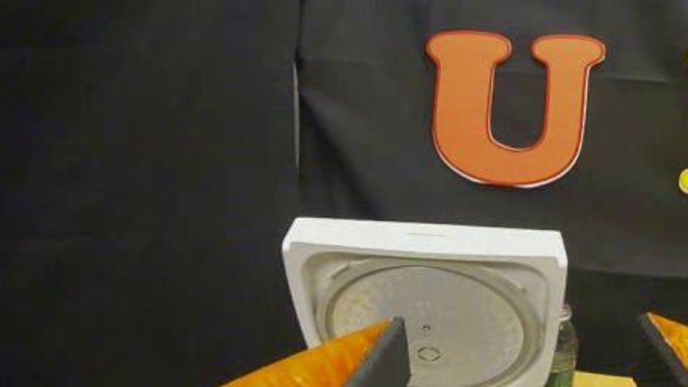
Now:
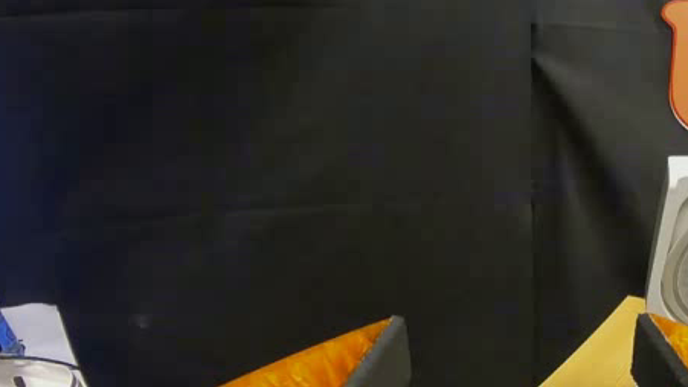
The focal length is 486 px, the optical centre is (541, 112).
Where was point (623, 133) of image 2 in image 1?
[388, 171]
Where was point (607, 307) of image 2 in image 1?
hidden
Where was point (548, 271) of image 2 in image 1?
hidden
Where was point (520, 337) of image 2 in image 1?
hidden
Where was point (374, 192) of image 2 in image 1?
[141, 230]
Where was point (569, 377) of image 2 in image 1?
out of view
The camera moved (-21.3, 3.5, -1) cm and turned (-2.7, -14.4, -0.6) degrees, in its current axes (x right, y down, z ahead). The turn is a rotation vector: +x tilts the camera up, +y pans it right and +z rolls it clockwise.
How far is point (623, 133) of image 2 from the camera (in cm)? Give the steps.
Match in image 1: (388, 171)
Lens distortion: too large to triangulate
Estimated depth: about 89.9 cm
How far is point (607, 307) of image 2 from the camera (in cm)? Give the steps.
Match in image 1: hidden, so can't triangulate
Estimated depth: about 90.8 cm
